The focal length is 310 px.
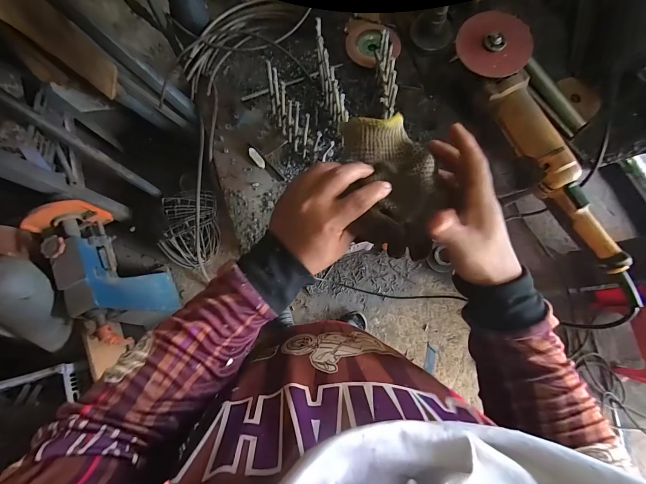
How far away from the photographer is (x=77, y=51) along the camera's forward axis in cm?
83.8

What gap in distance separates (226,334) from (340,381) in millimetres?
113

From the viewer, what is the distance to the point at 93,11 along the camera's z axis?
955mm

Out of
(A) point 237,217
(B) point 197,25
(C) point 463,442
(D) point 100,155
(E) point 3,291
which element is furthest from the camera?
(D) point 100,155

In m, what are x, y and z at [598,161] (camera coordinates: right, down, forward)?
(0.412, -0.120, 0.457)

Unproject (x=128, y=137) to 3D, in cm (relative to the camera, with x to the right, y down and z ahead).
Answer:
(-100.8, -54.4, 159.0)

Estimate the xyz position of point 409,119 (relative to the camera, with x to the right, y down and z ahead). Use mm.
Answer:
(140, -199, 498)

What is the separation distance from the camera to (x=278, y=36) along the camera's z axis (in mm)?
511

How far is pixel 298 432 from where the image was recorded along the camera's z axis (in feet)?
0.715

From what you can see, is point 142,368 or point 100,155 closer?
point 142,368

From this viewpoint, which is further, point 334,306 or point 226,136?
point 334,306

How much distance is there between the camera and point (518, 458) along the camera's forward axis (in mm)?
196

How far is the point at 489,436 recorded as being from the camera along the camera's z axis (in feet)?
0.648

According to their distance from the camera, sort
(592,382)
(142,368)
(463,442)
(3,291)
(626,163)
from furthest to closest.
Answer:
1. (626,163)
2. (592,382)
3. (3,291)
4. (142,368)
5. (463,442)

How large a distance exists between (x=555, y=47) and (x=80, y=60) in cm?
113.2

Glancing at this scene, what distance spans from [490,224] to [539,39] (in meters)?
0.465

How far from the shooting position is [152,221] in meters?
1.325

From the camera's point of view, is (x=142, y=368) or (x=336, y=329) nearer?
(x=142, y=368)

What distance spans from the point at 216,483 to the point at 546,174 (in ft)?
1.609

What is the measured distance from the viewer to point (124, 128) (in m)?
1.558

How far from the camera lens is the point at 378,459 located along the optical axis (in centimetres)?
18.2

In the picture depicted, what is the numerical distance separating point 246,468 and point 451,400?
0.179 meters

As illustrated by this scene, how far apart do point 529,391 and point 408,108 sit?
0.418 meters
